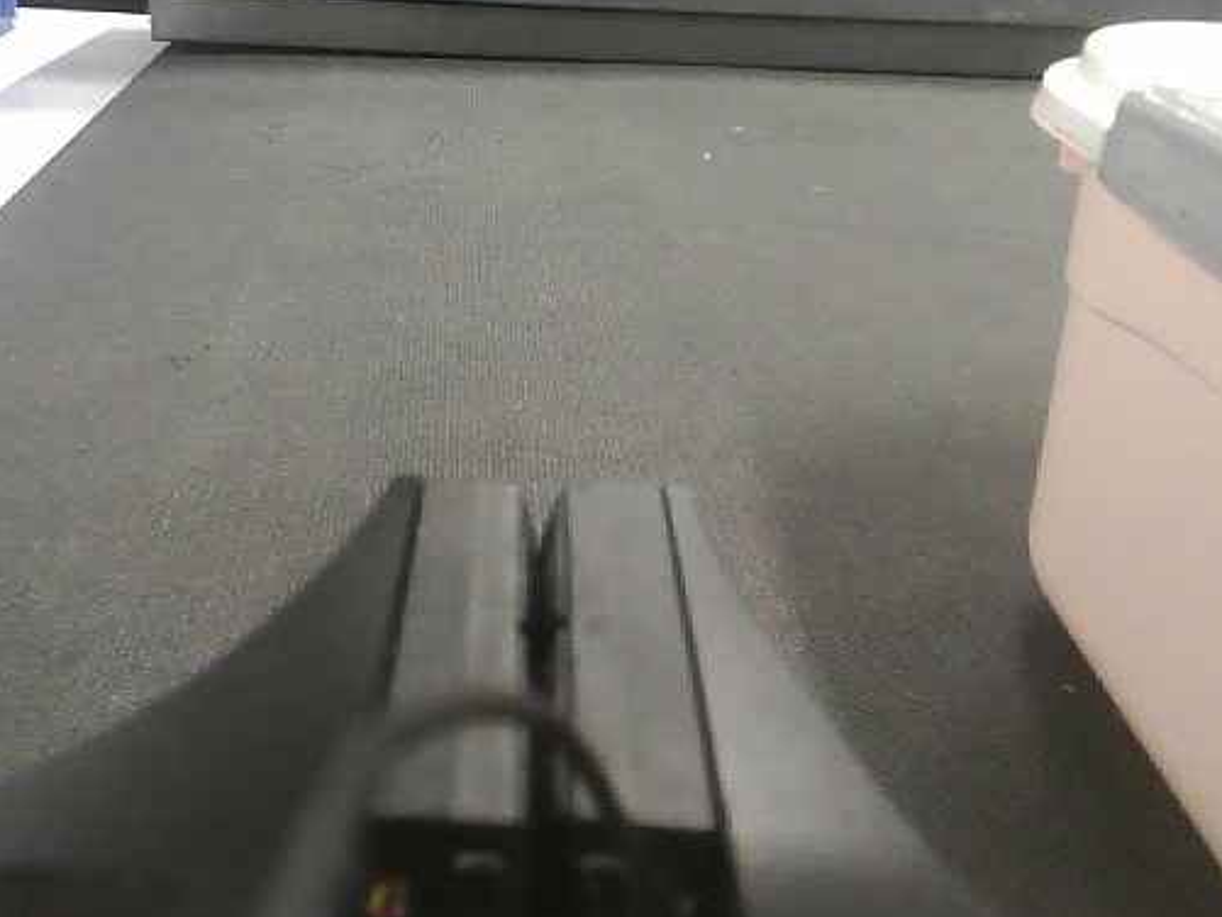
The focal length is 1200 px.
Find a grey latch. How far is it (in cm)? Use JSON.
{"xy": [1220, 171], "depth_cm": 21.4}
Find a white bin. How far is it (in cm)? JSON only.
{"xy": [1179, 493], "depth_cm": 25.2}
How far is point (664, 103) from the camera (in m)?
0.871
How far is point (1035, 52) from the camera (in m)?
0.974
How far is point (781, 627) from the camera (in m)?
0.336
